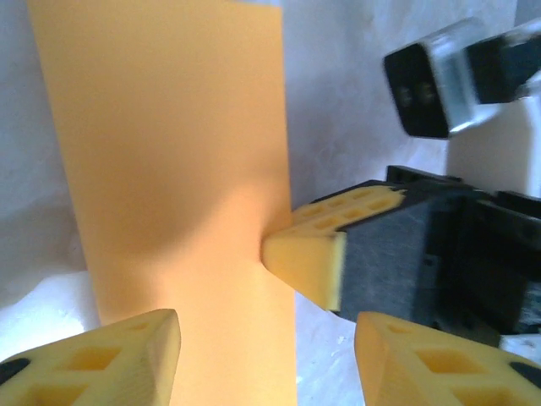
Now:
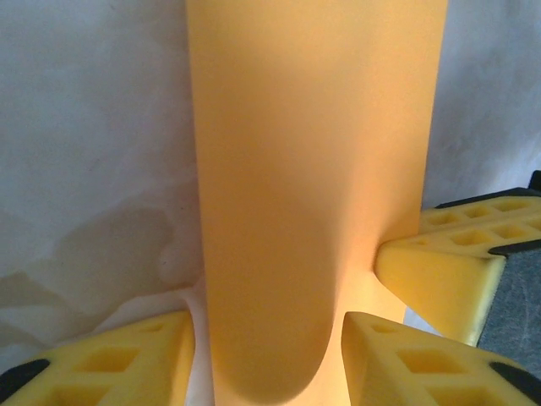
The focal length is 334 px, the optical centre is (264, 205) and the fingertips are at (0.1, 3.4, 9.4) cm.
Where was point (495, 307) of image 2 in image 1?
[346, 273]
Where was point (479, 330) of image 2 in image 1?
[339, 293]
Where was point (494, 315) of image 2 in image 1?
[346, 280]
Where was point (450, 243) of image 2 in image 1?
[313, 228]
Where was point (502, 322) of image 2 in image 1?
[353, 284]
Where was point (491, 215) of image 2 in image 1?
[346, 203]
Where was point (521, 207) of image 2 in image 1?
[367, 194]
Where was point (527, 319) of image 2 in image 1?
[370, 278]
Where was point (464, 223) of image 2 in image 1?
[326, 212]
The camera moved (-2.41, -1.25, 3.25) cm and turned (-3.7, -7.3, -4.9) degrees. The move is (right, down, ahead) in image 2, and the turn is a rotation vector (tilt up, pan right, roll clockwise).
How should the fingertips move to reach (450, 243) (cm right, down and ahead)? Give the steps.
Same point in image 1: (313, 228)
Lens distortion: small
Without the rotation = (313, 228) rotated by (3.7, 7.3, 4.9) degrees = (356, 213)
Disparity in x = 356 - 450 = -94 px
Pixels from centre = 356 - 264 = 92 px
Depth = (focal length × move right - pixels from centre × move ahead) / disparity = (334 × (-2.41) - 92 × 3.25) / (-94) = (-804.94 - 299) / (-94) = -1103.94 / (-94) = 11.7 cm
Right of the camera = (x - centre x) × depth / focal length = (450 - 264) × 11.7 / 334 = 6.5 cm
Down from the camera = (y - centre y) × depth / focal length = (243 - 205) × 11.7 / 334 = 1.3 cm
Offset = (right, down, depth) - fingertips = (6.5, 1.3, 11.7) - (0.1, 3.4, 9.4) = (6.4, -2.1, 2.3) cm
Between the fingers? no
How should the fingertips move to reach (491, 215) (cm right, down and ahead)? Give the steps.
Same point in image 1: (346, 203)
Lens distortion: small
Without the rotation = (346, 203) rotated by (3.7, 7.3, 4.9) degrees = (394, 190)
Disparity in x = 394 - 491 = -97 px
Pixels from centre = 394 - 264 = 130 px
Depth = (focal length × move right - pixels from centre × move ahead) / disparity = (334 × (-2.41) - 130 × 3.25) / (-97) = (-804.94 - 422.5) / (-97) = -1227.44 / (-97) = 12.7 cm
Right of the camera = (x - centre x) × depth / focal length = (491 - 264) × 12.7 / 334 = 8.6 cm
Down from the camera = (y - centre y) × depth / focal length = (215 - 205) × 12.7 / 334 = 0.4 cm
Offset = (right, down, depth) - fingertips = (8.6, 0.4, 12.7) - (0.1, 3.4, 9.4) = (8.5, -3.0, 3.3) cm
Between the fingers? no
